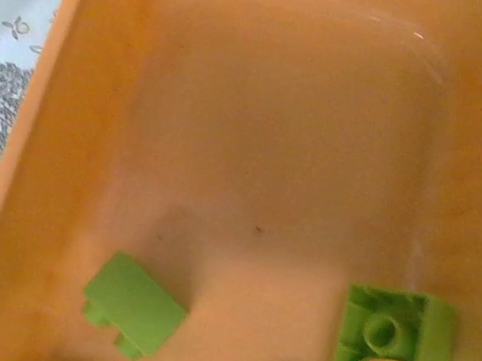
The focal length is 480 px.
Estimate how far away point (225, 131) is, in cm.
20.3
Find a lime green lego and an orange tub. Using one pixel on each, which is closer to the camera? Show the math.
Lime green lego: at (127, 300), depth: about 15.7 cm
Orange tub: at (285, 107), depth: about 20.6 cm
Depths: 15.7 < 20.6
Closer: lime green lego
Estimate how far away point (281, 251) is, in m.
0.19
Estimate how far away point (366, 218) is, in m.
0.20
